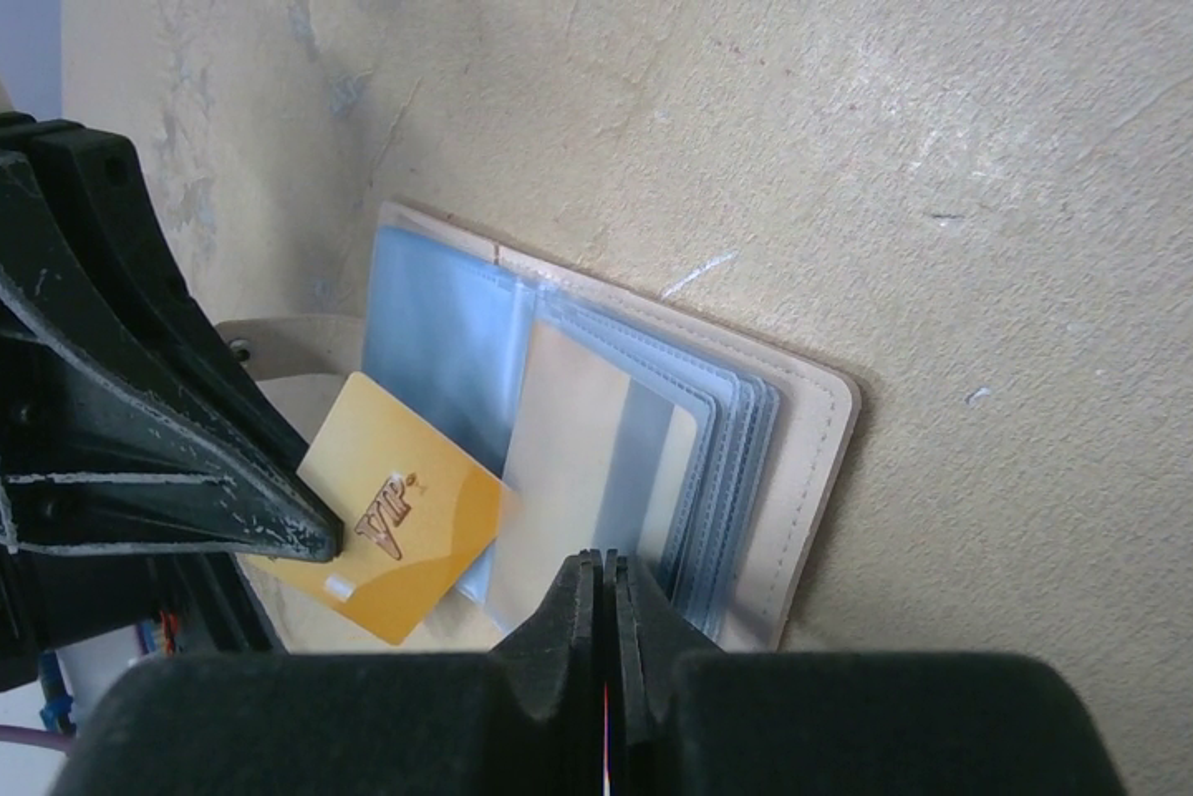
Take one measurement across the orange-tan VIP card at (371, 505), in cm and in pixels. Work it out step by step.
Actual size ≈ 5.3 cm
Edge pixels: (302, 466), (470, 563)
Size in pixels = √((470 − 302)² + (563 − 466)²) = 194 px
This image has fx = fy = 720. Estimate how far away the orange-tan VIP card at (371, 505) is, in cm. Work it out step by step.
Distance = focal length × actual size ÷ size in pixels = 720 × 5.3 ÷ 194 = 19.7 cm
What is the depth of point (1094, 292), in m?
0.104
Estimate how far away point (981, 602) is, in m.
0.121
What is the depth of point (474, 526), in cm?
19.4
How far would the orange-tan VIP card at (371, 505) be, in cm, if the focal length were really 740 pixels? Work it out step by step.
Distance = focal length × actual size ÷ size in pixels = 740 × 5.3 ÷ 194 = 20.2 cm
